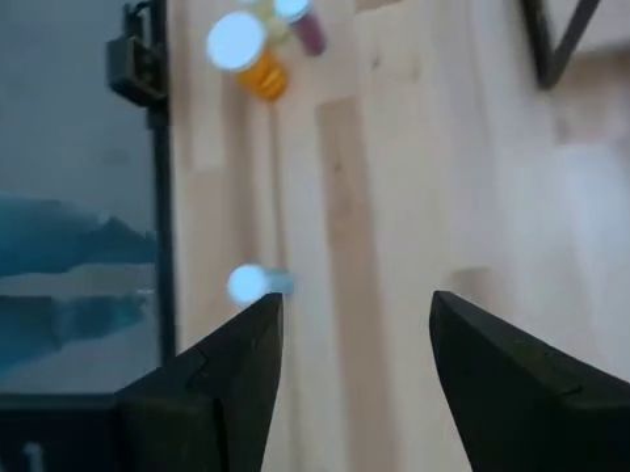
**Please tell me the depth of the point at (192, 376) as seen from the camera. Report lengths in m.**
0.063m

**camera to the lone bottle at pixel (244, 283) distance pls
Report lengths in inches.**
11.5in

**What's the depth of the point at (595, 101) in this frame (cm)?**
29.9cm

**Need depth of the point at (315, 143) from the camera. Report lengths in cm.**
35.7cm

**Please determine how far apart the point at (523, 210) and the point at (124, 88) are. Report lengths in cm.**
33.7cm

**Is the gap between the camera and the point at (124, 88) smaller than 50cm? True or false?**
true

